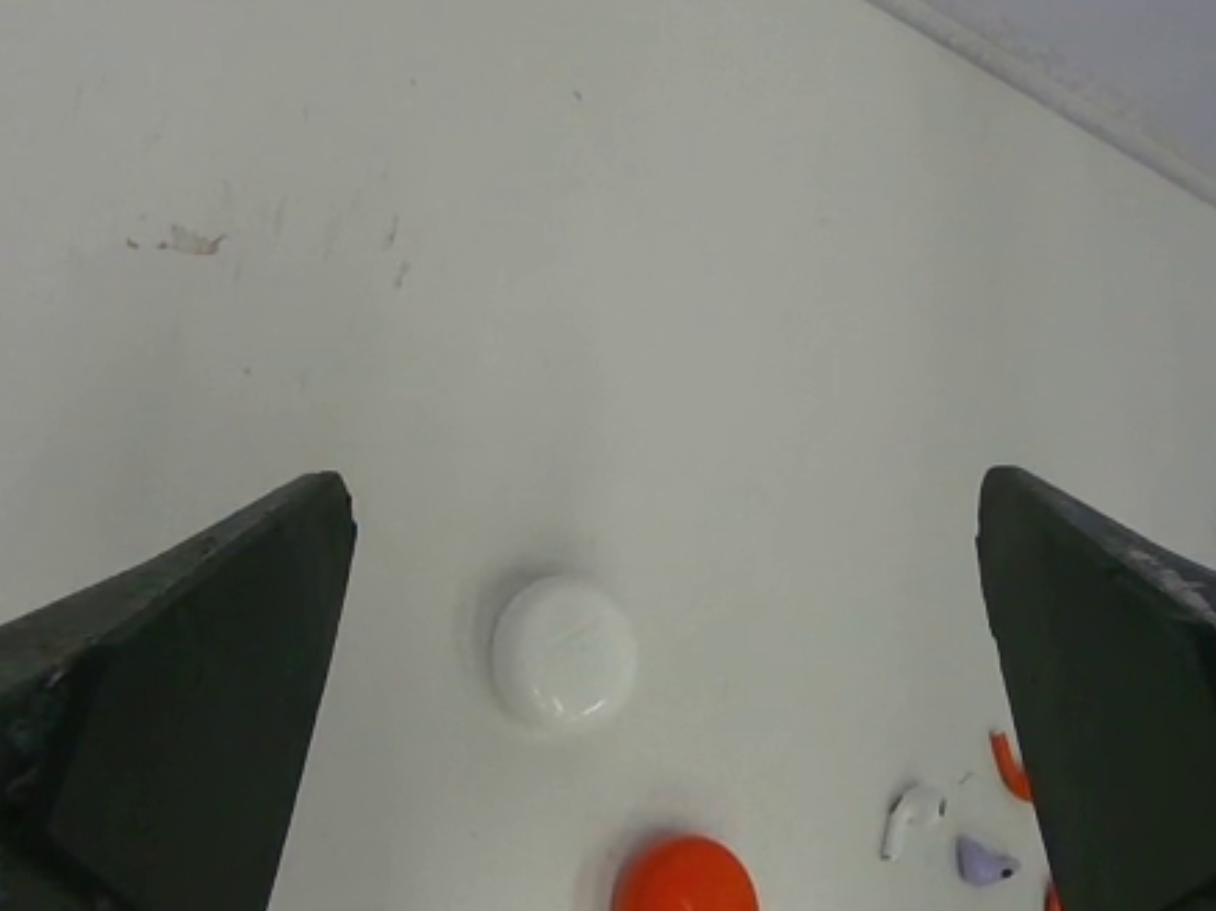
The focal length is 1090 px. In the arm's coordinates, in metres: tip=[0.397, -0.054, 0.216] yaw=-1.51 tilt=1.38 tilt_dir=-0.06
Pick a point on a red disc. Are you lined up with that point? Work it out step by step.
Red disc: pixel (688, 895)
Spot straight below the gripper: (271, 697)
Offset right in the image ≈ 0.129 m
Offset up in the image ≈ -0.050 m
Image right, in the arm's axes = (cos(yaw), sin(yaw)) = (cos(-1.51), sin(-1.51)) = (0.061, -0.998)
Image up, in the arm's axes = (-sin(yaw), cos(yaw)) = (0.998, 0.061)
Move = offset right × image right + offset up × image up = 0.129 × (0.061, -0.998) + (-0.050) × (0.998, 0.061) = (-0.042, -0.132) m
New position = tip + move = (0.397, -0.054) + (-0.042, -0.132) = (0.355, -0.186) m
Length of the move = √((-0.042)² + (-0.132)²) = 0.139 m
Lined up (within 0.02 m)? 0.139 ≥ 0.02, so no
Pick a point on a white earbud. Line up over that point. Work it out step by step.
White earbud: pixel (921, 804)
Spot straight below the gripper: (271, 697)
Offset right in the image ≈ 0.245 m
Offset up in the image ≈ -0.019 m
Image right, in the arm's axes = (cos(yaw), sin(yaw)) = (cos(-1.51), sin(-1.51)) = (0.061, -0.998)
Image up, in the arm's axes = (-sin(yaw), cos(yaw)) = (0.998, 0.061)
Move = offset right × image right + offset up × image up = 0.245 × (0.061, -0.998) + (-0.019) × (0.998, 0.061) = (-0.004, -0.246) m
New position = tip + move = (0.397, -0.054) + (-0.004, -0.246) = (0.393, -0.300) m
Length of the move = √((-0.004)² + (-0.246)²) = 0.246 m
Lined up before the move (within 0.02 m)? 0.246 ≥ 0.02, so no
